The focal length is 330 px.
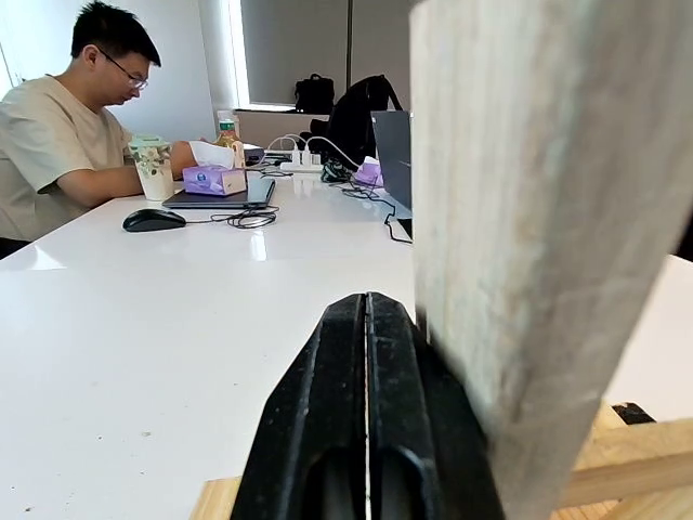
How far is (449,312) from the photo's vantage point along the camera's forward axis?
0.209ft

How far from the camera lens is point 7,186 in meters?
0.816

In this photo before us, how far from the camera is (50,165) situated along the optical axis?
77.6 centimetres

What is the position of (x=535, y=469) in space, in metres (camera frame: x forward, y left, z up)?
(0.064, -0.035, -0.037)

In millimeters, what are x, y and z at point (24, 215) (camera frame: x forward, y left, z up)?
(852, 870, 174)

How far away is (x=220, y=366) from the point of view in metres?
0.315

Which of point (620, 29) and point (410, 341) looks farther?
point (410, 341)

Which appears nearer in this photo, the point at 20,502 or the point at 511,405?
the point at 511,405

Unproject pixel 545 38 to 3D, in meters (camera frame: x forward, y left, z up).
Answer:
(0.035, -0.020, 0.026)

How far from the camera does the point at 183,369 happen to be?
308 mm

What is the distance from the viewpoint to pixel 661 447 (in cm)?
10.6

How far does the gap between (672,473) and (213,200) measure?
0.882m

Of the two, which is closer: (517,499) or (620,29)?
(620,29)

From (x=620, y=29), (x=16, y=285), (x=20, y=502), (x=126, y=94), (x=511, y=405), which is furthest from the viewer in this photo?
(x=126, y=94)

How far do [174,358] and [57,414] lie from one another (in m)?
0.092

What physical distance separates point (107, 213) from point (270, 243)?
0.419 meters

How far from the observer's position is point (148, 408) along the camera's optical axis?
0.267 m

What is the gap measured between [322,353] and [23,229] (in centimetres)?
119.6

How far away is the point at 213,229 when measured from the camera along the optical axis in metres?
0.687

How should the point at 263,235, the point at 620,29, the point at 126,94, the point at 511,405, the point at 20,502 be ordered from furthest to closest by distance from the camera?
the point at 126,94 → the point at 263,235 → the point at 20,502 → the point at 511,405 → the point at 620,29

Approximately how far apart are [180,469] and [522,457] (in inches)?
9.43

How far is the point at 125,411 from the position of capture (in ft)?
0.865

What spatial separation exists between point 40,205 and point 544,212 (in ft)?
3.879
